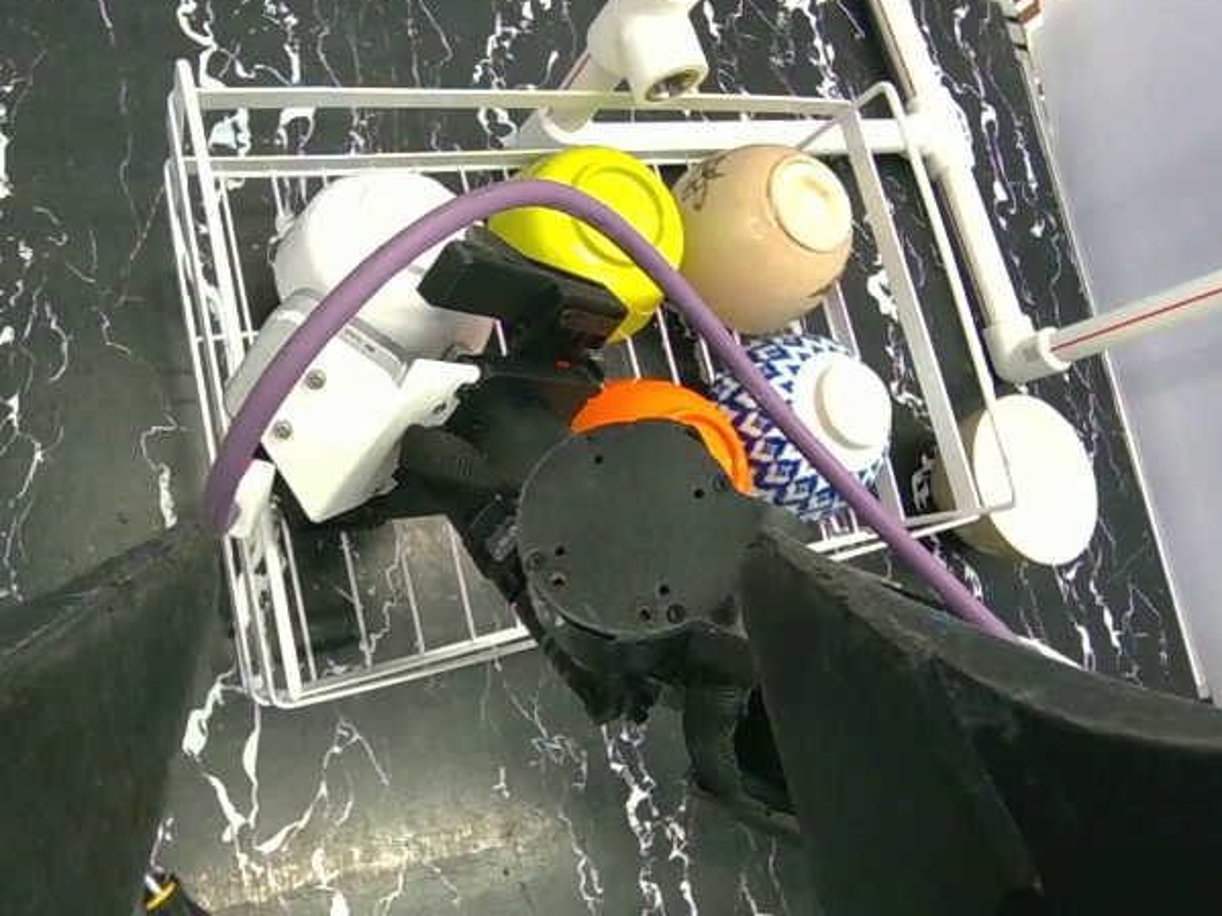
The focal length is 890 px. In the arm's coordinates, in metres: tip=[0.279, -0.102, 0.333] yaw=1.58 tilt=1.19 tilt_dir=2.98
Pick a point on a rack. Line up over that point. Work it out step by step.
Rack: pixel (364, 608)
Going straight down, the gripper lands at: (231, 632)
Error right in the image ≈ 0.066 m
Error up in the image ≈ 0.013 m
Image right, in the arm's axes = (cos(yaw), sin(yaw)) = (cos(1.58), sin(1.58)) = (-0.009, 1.000)
Image up, in the arm's axes = (-sin(yaw), cos(yaw)) = (-1.000, -0.009)
Move = error right × image right + error up × image up = 0.066 × (-0.009, 1.000) + 0.013 × (-1.000, -0.009) = (-0.014, 0.066) m
Target = tip + move = (0.279, -0.102) + (-0.014, 0.066) = (0.265, -0.036) m
Distance to move = √((-0.014)² + 0.066²) = 0.067 m
Lined up before the move (within 0.02 m)? 0.067 ≥ 0.02, so no
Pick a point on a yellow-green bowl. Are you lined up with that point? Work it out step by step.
Yellow-green bowl: pixel (604, 172)
Going straight down, the gripper lands at: (231, 632)
Error right in the image ≈ 0.161 m
Error up in the image ≈ 0.238 m
Image right, in the arm's axes = (cos(yaw), sin(yaw)) = (cos(1.58), sin(1.58)) = (-0.009, 1.000)
Image up, in the arm's axes = (-sin(yaw), cos(yaw)) = (-1.000, -0.009)
Move = error right × image right + error up × image up = 0.161 × (-0.009, 1.000) + 0.238 × (-1.000, -0.009) = (-0.239, 0.159) m
Target = tip + move = (0.279, -0.102) + (-0.239, 0.159) = (0.040, 0.057) m
Distance to move = √((-0.239)² + 0.159²) = 0.287 m
Lined up (within 0.02 m)? 0.287 ≥ 0.02, so no
